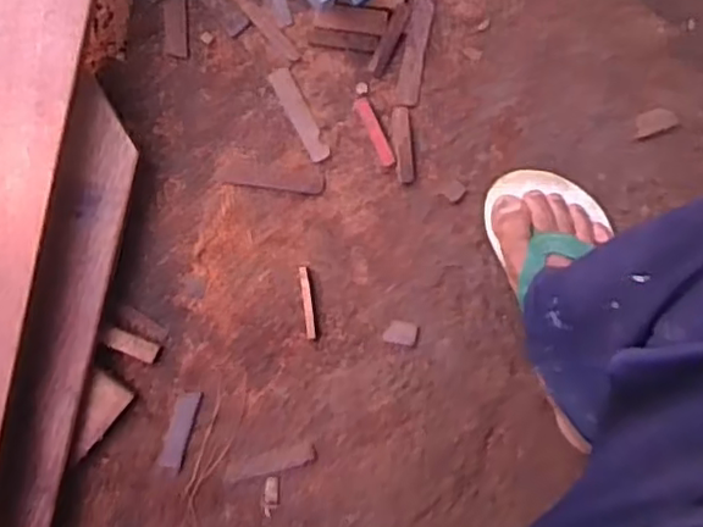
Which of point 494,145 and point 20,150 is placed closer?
point 20,150

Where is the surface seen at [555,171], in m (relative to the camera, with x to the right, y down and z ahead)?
(0.183, -0.083, 0.695)

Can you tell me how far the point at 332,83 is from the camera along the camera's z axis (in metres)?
0.689

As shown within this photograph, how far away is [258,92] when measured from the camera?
686 mm

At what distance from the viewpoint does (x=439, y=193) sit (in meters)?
0.691

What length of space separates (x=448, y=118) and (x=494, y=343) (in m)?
0.207

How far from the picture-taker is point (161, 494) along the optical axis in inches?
27.06

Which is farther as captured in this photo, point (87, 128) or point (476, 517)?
point (476, 517)

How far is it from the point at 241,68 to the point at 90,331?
26.7 cm

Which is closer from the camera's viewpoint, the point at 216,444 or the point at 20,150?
the point at 20,150

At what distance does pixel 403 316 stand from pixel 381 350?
0.120 ft

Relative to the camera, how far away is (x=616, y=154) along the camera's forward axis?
0.693m

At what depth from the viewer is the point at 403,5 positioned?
26.77 inches

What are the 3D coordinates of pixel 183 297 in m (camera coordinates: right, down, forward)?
(-0.151, 0.030, 0.680)

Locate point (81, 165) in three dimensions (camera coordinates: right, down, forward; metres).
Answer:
(-0.226, -0.082, 0.628)

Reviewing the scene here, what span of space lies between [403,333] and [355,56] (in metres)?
0.253

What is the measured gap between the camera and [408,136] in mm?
691

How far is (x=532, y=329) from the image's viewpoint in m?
0.620

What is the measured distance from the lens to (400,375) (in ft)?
2.239

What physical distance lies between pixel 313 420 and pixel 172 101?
1.029 ft
